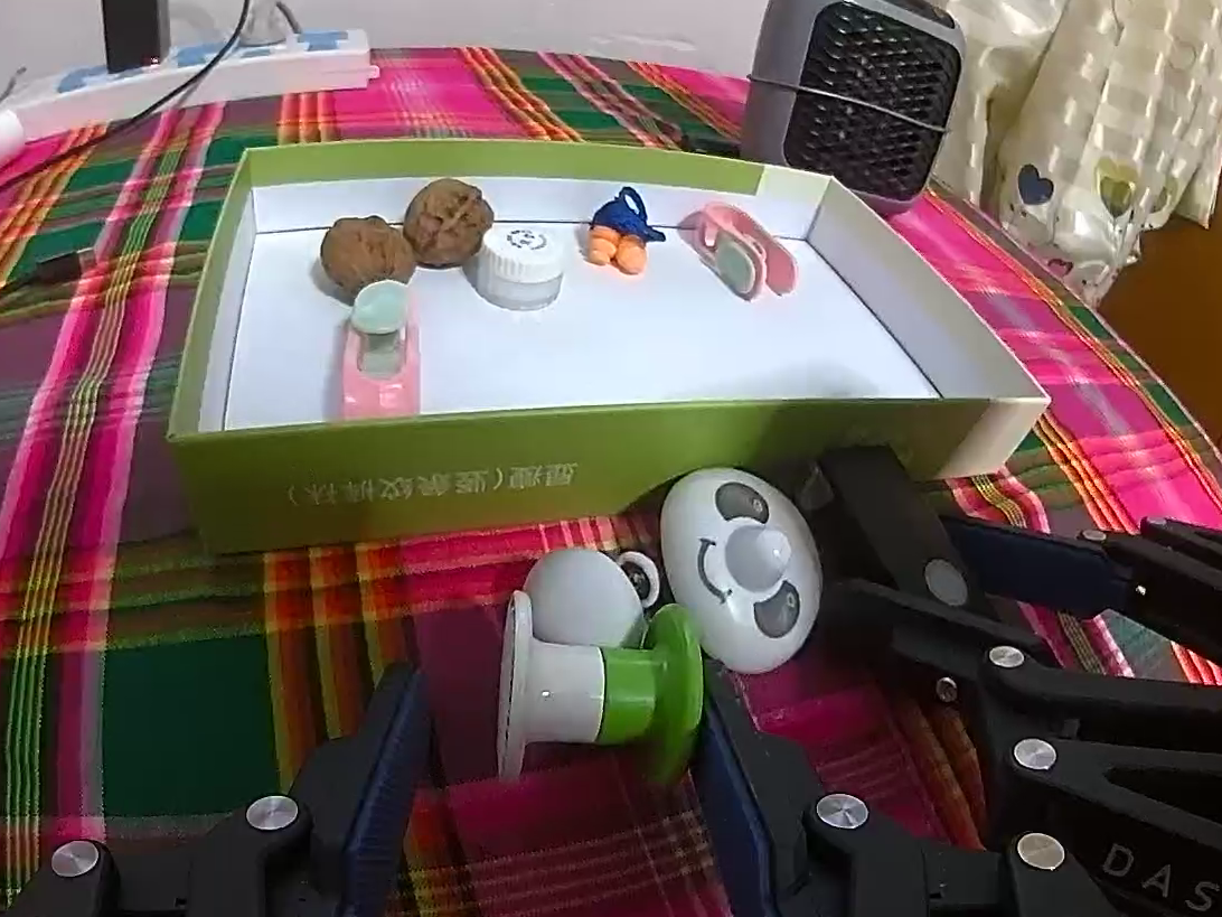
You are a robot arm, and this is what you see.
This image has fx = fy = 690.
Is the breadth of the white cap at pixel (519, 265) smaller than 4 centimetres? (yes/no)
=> Yes
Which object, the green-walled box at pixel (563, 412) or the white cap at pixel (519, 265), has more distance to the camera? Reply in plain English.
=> Of the green-walled box at pixel (563, 412) and the white cap at pixel (519, 265), the one sitting further away is the white cap.
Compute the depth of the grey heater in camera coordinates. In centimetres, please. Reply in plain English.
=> Looking through the camera, the grey heater is about 26.3 centimetres away.
